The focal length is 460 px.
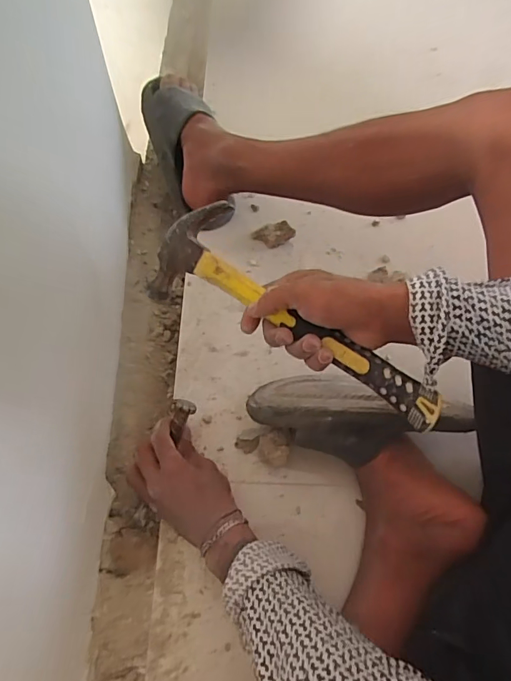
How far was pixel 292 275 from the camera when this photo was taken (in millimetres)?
440

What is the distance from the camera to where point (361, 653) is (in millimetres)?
338

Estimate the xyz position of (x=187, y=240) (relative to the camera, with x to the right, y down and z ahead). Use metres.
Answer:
(-0.072, -0.105, 0.483)

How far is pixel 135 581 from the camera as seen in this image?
0.502 metres

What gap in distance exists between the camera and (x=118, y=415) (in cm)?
61.7

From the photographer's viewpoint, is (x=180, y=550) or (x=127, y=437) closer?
(x=180, y=550)

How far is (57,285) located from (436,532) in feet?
2.009

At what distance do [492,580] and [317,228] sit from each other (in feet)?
1.707

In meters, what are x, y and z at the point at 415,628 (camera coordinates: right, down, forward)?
(0.146, 0.263, 0.418)

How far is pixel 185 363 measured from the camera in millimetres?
611

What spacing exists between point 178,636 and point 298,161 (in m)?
0.566

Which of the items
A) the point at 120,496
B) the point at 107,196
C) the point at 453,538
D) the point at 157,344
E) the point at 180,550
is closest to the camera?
the point at 453,538

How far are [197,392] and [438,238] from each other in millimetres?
457

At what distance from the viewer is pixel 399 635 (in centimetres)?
41.7

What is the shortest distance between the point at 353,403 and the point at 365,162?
0.283 meters

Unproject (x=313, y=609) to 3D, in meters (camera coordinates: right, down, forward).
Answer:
(0.047, 0.221, 0.376)

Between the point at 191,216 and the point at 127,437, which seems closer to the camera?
the point at 191,216

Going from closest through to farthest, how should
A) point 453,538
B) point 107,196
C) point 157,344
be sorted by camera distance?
1. point 453,538
2. point 157,344
3. point 107,196

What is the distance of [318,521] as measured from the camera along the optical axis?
540mm

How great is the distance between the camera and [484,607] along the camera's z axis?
1.338ft

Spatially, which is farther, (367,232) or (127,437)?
(367,232)

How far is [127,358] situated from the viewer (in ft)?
2.152

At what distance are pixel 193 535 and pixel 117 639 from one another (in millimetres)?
135
